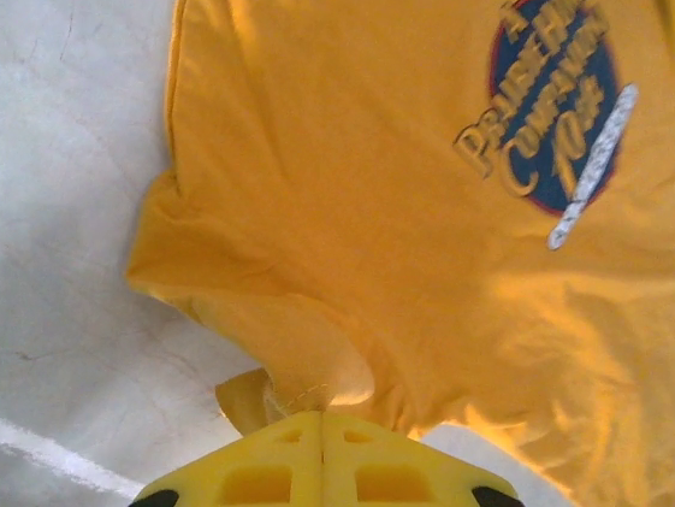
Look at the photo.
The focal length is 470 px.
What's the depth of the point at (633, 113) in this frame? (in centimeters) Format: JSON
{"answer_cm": 39.5}
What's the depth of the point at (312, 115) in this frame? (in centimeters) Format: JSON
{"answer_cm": 23.6}
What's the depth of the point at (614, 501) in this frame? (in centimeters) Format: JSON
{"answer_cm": 40.9}
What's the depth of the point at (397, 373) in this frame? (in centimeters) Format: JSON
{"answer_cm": 27.0}
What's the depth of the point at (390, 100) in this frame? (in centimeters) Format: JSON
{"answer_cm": 26.0}
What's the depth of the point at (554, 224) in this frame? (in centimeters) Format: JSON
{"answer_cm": 34.3}
